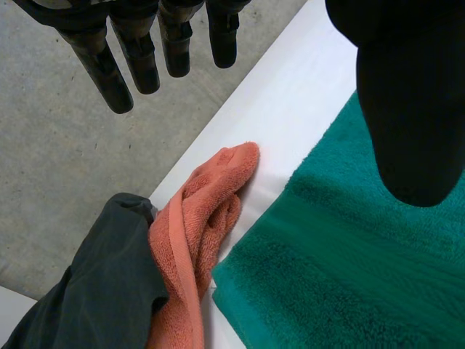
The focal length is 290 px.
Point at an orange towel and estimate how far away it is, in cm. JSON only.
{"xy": [189, 229], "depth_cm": 27.0}
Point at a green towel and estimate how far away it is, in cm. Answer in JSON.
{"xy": [343, 265], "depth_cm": 18.2}
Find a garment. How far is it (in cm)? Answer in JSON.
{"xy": [104, 301], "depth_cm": 26.1}
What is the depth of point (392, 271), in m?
0.159
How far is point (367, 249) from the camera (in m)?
0.177
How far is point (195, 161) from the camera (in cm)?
55.2
